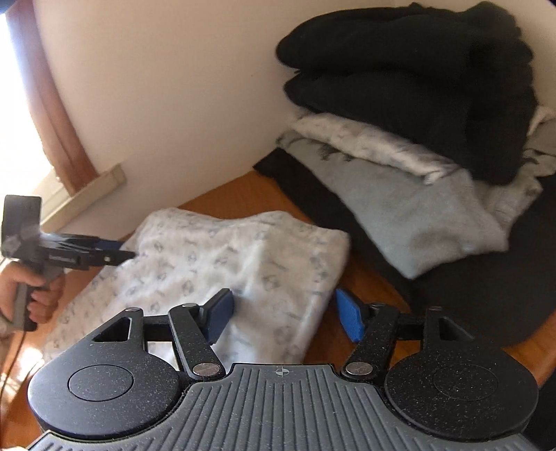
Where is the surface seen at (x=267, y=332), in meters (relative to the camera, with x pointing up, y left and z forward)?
(-0.053, 0.008, 0.136)

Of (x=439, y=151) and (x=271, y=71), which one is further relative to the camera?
(x=271, y=71)

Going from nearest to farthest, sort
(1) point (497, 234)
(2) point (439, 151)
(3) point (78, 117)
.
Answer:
(1) point (497, 234), (2) point (439, 151), (3) point (78, 117)

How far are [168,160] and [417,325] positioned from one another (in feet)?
1.34

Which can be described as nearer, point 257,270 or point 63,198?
point 257,270

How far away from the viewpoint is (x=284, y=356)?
0.418ft

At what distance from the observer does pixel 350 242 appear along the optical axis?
176 millimetres

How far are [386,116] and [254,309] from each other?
0.18 meters

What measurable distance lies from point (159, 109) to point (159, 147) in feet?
0.20

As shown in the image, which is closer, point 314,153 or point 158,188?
point 314,153

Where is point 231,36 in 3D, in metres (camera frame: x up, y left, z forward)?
(0.314, 0.081, 0.315)

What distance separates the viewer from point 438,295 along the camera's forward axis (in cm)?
11.7

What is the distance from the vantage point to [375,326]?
7.7 cm

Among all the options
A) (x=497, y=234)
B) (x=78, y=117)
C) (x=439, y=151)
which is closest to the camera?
(x=497, y=234)

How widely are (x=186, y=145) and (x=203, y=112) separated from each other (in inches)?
2.30

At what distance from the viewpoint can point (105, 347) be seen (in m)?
0.06

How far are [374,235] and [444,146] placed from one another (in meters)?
0.08

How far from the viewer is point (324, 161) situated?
259 millimetres

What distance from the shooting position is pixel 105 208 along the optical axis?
37.0 centimetres

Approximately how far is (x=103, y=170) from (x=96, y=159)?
0.02m

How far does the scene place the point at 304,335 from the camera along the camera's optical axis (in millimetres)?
135

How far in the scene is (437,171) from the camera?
145mm

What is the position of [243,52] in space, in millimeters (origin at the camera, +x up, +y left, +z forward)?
(291, 62, 334)
